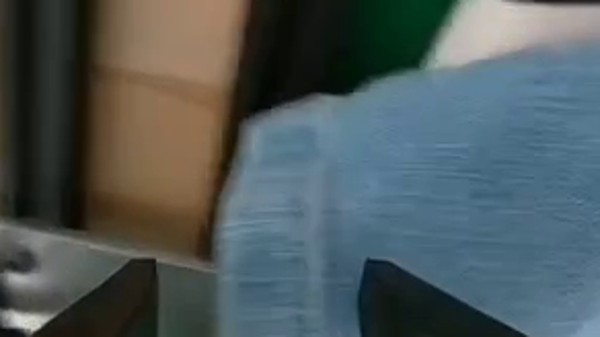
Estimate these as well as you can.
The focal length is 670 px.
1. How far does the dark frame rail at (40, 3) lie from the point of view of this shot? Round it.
Approx. 14 cm.
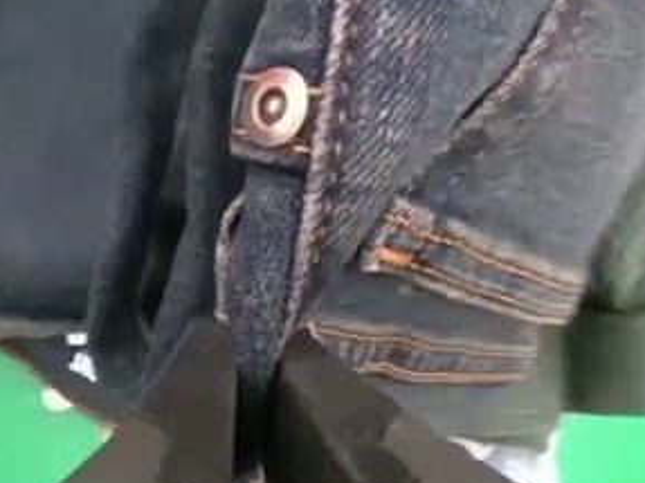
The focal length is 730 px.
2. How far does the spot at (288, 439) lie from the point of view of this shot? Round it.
Approx. 9 cm.
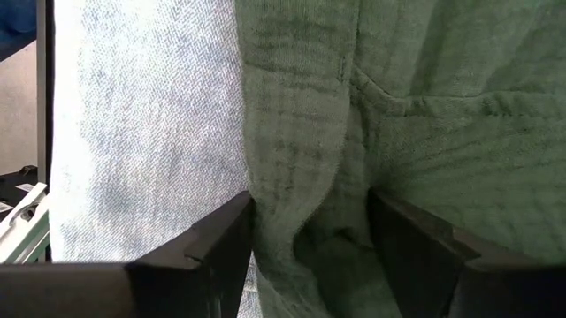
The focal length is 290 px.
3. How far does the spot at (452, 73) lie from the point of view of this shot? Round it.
Approx. 10 cm.
